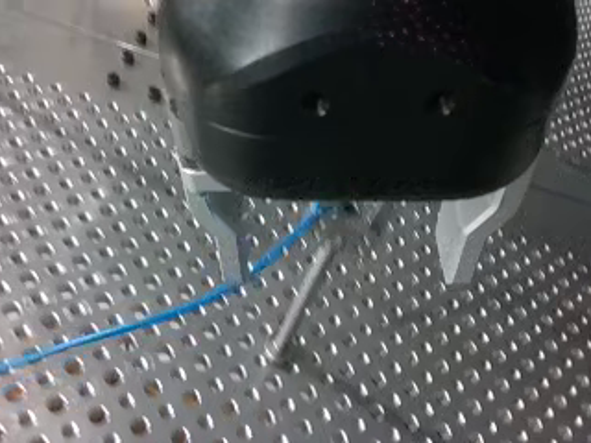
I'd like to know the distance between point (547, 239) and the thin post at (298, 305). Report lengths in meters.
0.257 meters
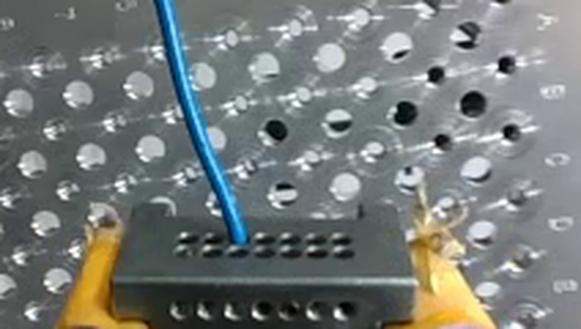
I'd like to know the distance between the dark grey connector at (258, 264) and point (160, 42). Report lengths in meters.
0.151 meters
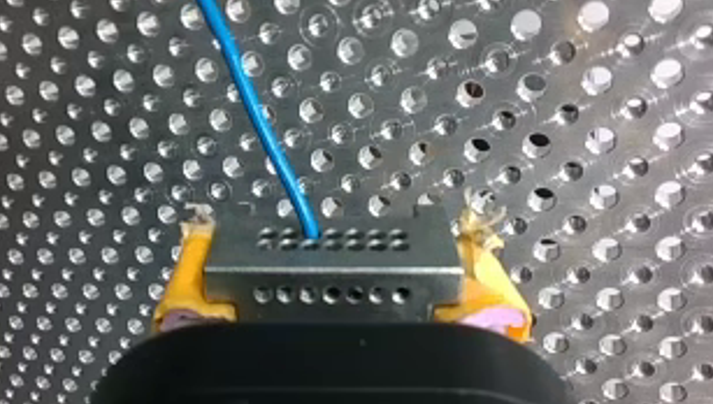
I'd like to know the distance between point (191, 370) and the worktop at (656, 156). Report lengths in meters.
0.190 meters
